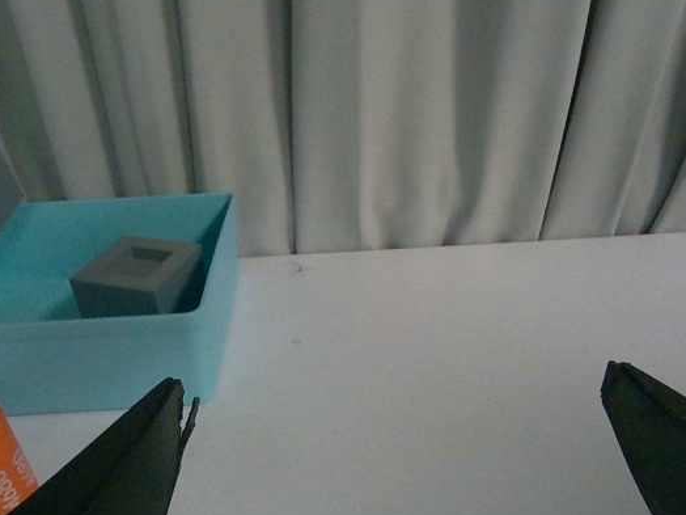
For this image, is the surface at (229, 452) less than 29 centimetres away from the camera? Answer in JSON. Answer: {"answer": false}
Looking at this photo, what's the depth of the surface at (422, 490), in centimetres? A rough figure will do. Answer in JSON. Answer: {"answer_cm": 38}
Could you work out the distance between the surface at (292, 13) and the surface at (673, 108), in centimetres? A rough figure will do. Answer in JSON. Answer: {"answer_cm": 46}
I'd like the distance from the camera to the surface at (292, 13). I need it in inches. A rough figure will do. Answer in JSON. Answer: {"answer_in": 21}
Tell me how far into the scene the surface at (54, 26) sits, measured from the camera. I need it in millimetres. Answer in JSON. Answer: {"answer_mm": 508}
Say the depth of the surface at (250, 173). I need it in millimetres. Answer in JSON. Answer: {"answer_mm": 621}
